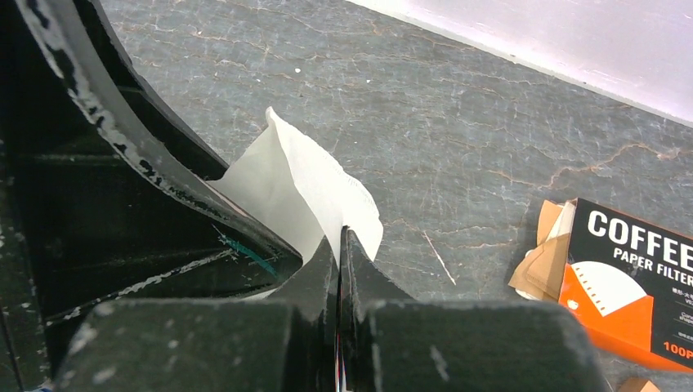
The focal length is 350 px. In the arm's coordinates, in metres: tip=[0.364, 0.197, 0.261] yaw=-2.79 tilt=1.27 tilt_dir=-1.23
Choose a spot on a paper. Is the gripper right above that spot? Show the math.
Paper: at (299, 184)
Spot straight below the gripper: (336, 298)
Error right in the picture ≈ -0.016 m
Error up in the picture ≈ 0.014 m
Picture right, in the arm's axes = (cos(yaw), sin(yaw)) = (cos(-2.79), sin(-2.79)) = (-0.939, -0.344)
Picture up, in the arm's axes = (-sin(yaw), cos(yaw)) = (0.344, -0.939)
Move = error right * picture right + error up * picture up = -0.016 * (-0.939, -0.344) + 0.014 * (0.344, -0.939) = (0.020, -0.008) m
Goal = tip + move = (0.364, 0.197) + (0.020, -0.008) = (0.384, 0.189) m
Length of the move = sqrt(0.020^2 + (-0.008)^2) = 0.022 m
Lined up (within 0.02 m)? 0.022 >= 0.02, so no
